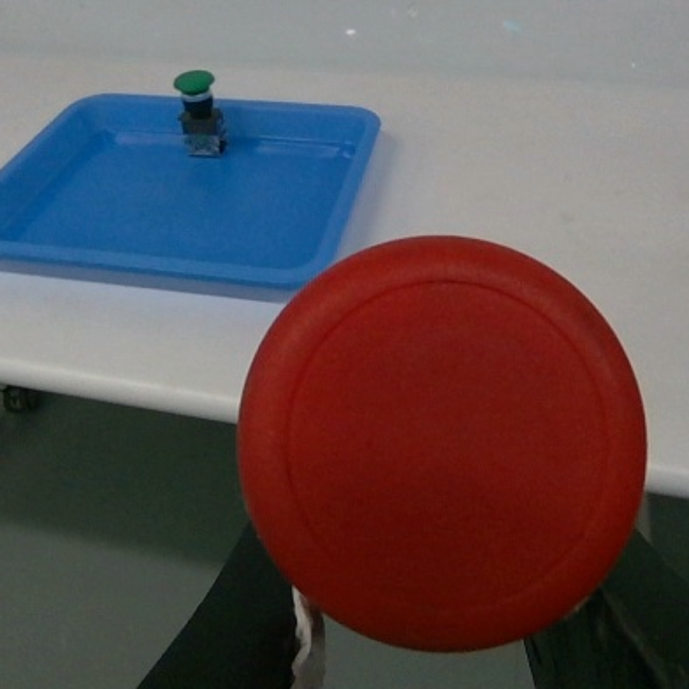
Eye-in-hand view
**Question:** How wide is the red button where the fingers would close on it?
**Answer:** 37 millimetres

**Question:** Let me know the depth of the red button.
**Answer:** 63 millimetres

